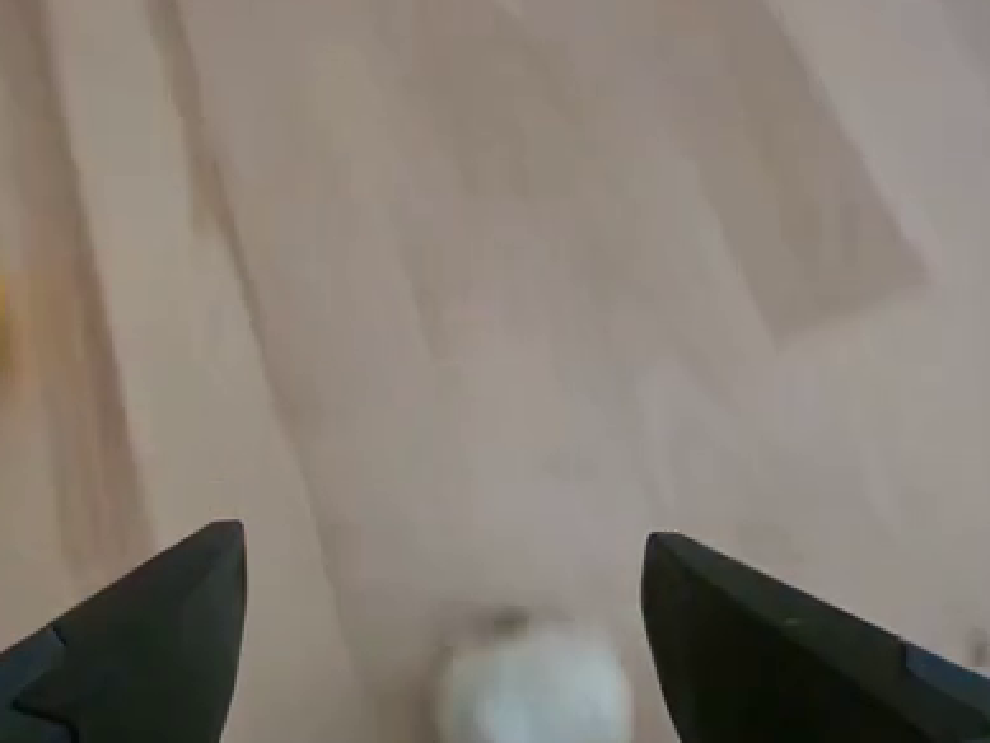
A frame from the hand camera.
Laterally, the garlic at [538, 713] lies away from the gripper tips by 0.022 m right.
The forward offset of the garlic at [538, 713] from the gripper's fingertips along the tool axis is 0.044 m.
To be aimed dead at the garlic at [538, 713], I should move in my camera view down.
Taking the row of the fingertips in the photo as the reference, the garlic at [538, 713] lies below it.
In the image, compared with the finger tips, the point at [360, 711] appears lower.
